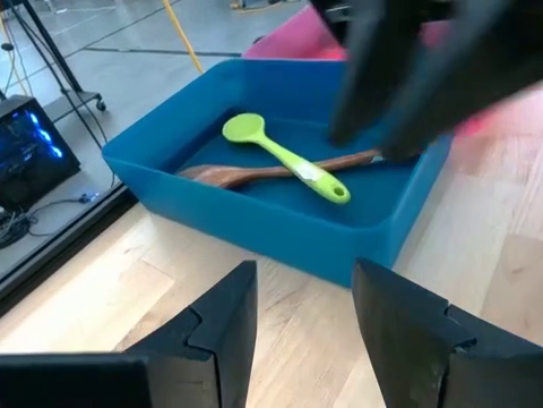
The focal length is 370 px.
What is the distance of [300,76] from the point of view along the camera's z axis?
0.366 m

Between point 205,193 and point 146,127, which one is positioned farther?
point 146,127

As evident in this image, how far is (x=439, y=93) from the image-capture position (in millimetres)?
123

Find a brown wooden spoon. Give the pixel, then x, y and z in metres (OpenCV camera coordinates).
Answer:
(265, 173), at (-0.006, -0.026, 0.327)

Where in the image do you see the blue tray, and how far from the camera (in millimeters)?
(276, 232), 229 millimeters

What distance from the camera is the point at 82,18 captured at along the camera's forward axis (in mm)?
4758

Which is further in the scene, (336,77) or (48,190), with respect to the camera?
(48,190)

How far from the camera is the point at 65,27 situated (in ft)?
14.900

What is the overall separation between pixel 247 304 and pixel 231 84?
1.168 feet

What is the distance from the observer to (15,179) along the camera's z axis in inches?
81.46

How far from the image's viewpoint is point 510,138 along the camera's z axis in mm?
303

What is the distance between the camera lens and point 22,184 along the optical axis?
6.877 feet

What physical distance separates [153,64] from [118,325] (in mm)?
3617

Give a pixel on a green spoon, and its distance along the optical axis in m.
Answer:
[282, 153], 0.327 m

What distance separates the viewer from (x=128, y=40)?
420.1 centimetres

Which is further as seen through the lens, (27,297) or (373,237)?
(27,297)

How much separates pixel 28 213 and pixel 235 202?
89.31 inches

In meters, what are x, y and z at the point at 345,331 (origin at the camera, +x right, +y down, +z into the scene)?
(0.043, 0.075, 0.214)

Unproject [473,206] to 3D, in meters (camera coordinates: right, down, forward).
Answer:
(0.143, 0.002, 0.260)

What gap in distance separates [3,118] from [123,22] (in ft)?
10.600
